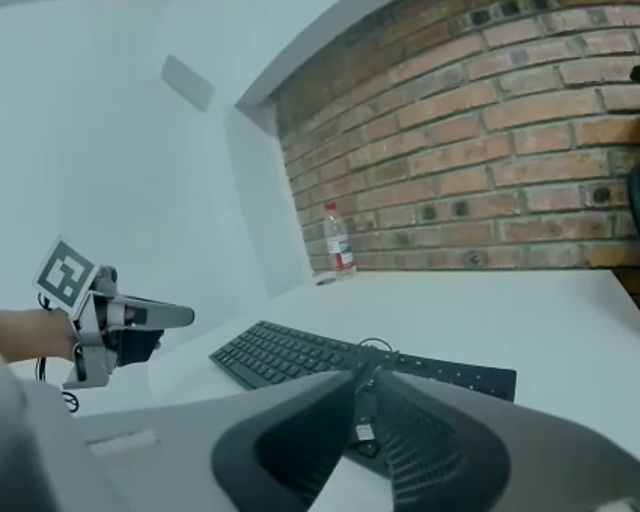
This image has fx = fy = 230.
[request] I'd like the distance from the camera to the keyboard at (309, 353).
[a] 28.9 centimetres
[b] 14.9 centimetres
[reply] [a]
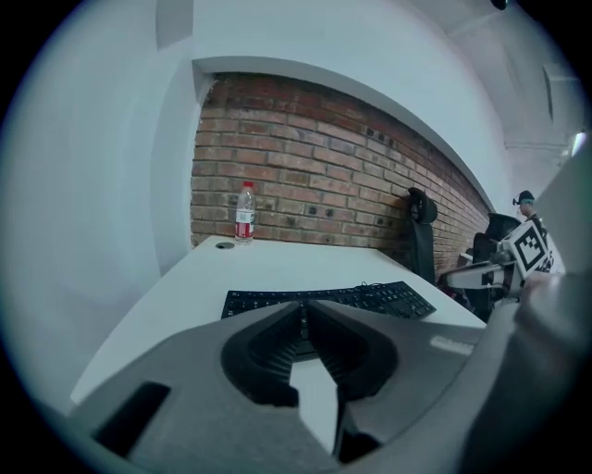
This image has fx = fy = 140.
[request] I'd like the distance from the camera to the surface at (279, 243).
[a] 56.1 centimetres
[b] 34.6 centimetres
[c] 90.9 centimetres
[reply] [a]
